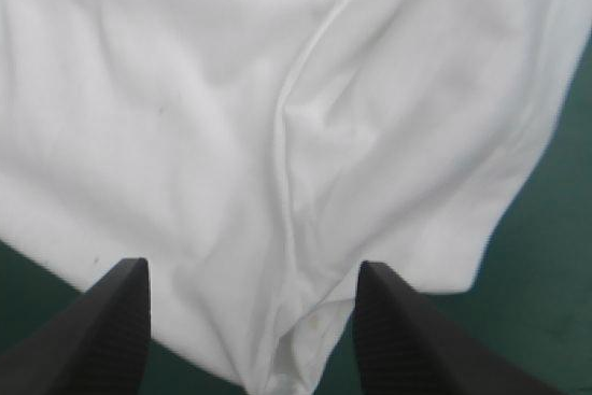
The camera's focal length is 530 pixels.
> How far off are the gripper fingertips from the fabric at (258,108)?
119 mm.
